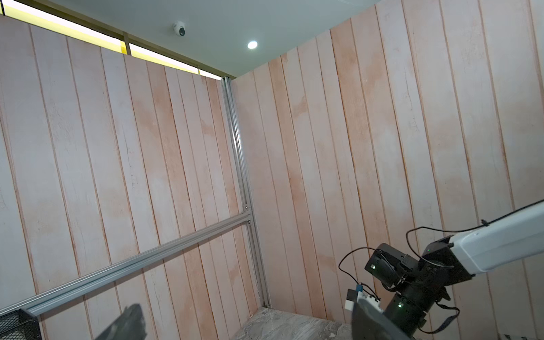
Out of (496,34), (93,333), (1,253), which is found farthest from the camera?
(496,34)

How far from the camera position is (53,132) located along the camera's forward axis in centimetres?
46.0

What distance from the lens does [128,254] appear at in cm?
54.8

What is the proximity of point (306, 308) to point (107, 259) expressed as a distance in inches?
28.05

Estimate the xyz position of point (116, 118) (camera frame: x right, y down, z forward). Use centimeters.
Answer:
(-42.3, -13.1, 58.5)

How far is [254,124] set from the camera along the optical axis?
94.6 cm

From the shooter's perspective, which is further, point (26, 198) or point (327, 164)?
point (327, 164)

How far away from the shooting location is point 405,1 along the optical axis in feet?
2.270

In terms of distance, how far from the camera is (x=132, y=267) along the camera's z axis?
533 mm

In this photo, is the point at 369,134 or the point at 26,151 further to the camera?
the point at 369,134

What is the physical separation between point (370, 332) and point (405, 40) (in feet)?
2.629

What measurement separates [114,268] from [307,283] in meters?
0.655

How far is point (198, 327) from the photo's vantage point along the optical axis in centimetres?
66.8

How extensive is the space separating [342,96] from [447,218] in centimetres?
44.5

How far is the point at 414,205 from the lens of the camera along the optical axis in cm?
71.1

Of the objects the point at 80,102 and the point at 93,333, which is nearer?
the point at 93,333

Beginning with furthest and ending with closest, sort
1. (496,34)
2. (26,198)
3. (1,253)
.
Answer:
(496,34) → (26,198) → (1,253)

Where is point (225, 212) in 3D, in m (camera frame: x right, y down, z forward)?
(-0.185, 0.158, 0.870)

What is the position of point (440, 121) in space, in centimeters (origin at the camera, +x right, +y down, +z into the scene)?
(44.7, -12.0, 67.2)

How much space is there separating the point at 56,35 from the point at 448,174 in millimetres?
1040

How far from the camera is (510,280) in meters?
0.626

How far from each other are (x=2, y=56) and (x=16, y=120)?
120mm

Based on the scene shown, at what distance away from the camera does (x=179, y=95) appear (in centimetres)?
78.0
